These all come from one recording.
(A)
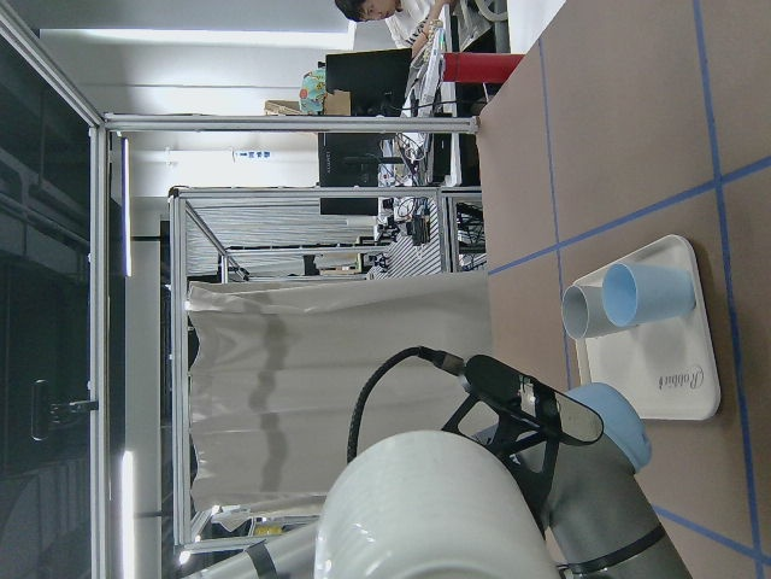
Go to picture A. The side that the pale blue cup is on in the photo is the right.
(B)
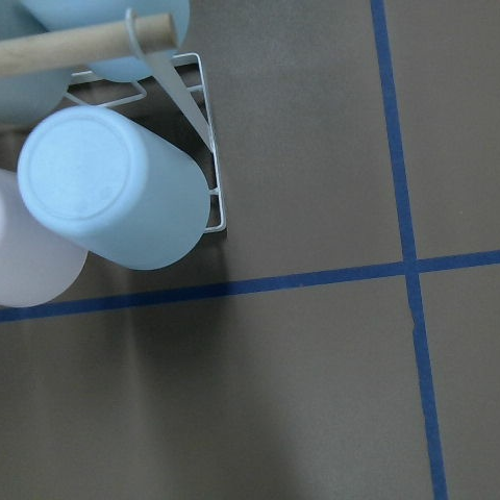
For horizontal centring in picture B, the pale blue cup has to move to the right.
